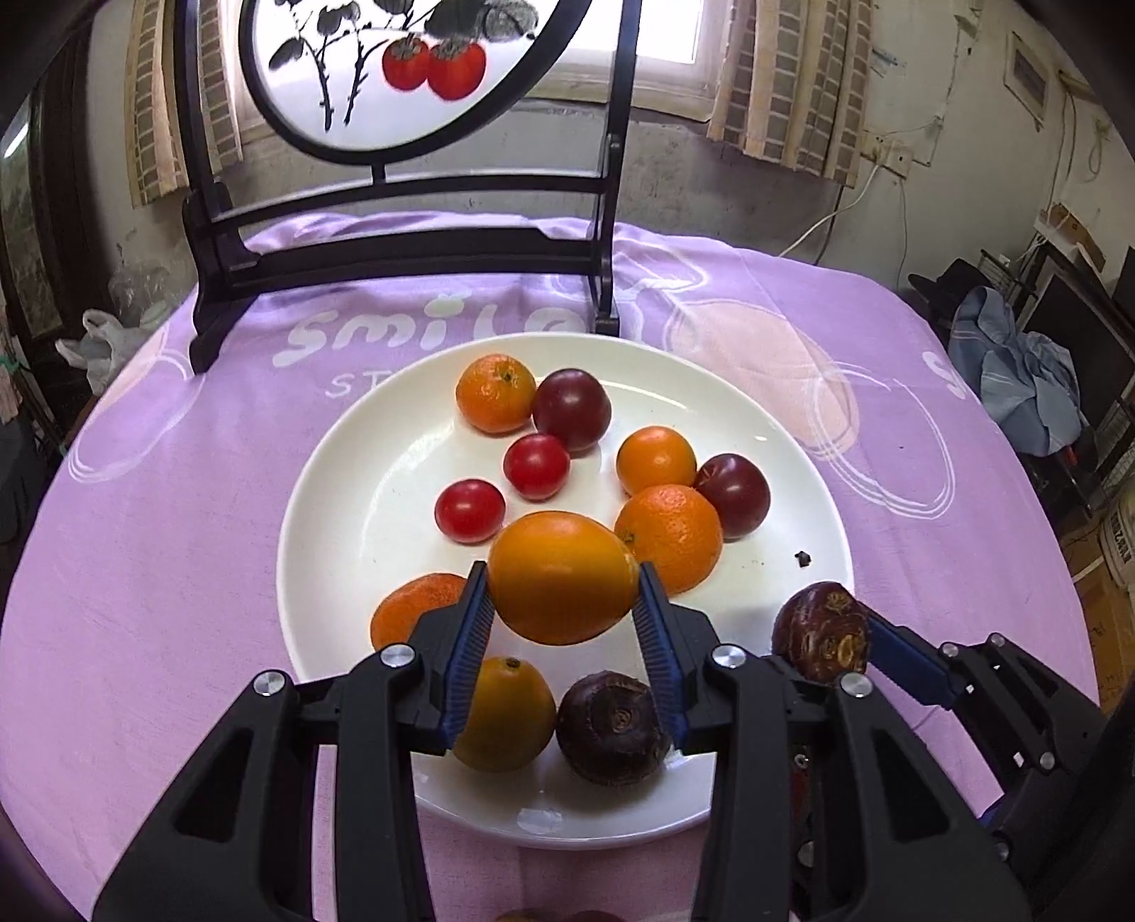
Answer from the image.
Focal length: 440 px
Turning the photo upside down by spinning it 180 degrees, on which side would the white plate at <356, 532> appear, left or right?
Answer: Right
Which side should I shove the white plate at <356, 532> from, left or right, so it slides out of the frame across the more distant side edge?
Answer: Left
